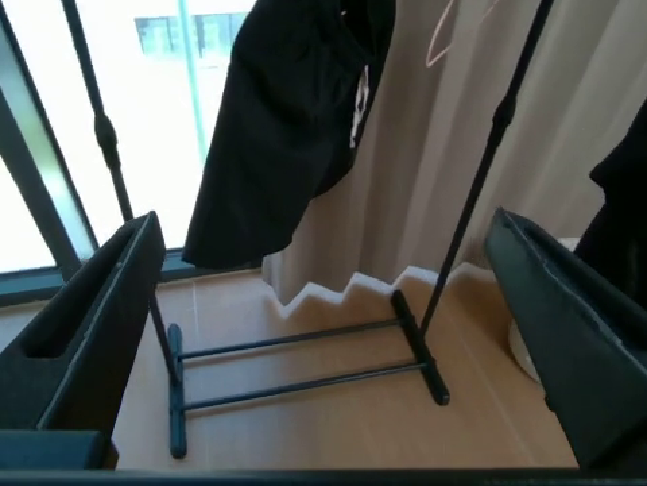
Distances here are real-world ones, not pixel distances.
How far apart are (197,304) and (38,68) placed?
82.0 cm

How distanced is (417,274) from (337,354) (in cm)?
45.4

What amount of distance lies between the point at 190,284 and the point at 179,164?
437 mm

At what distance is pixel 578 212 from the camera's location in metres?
1.587

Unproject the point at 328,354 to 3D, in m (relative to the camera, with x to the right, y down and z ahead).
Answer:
(0.013, 0.345, 1.375)

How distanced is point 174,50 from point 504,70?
82.1 cm

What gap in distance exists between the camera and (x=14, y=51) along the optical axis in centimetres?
99.3

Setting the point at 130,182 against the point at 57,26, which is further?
the point at 130,182

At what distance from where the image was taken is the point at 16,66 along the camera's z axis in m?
1.003

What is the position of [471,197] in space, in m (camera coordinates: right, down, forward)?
(0.324, -0.099, 0.998)

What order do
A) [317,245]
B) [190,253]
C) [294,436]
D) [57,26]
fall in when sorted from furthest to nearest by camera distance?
1. [317,245]
2. [294,436]
3. [57,26]
4. [190,253]

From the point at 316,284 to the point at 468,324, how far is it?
20.60 inches

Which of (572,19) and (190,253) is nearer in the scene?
(190,253)

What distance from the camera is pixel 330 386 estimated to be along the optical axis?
1.298 m

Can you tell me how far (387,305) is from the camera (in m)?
1.537

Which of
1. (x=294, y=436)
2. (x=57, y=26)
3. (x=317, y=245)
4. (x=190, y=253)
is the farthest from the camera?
(x=317, y=245)

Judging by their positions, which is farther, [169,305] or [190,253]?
[169,305]

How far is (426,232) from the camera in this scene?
1.511 meters

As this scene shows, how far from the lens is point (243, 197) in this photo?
2.194 ft

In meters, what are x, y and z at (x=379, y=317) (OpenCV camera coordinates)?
(0.185, 0.251, 1.495)

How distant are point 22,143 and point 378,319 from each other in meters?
1.130

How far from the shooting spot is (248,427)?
119.0 cm

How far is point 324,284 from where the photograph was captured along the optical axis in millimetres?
1509
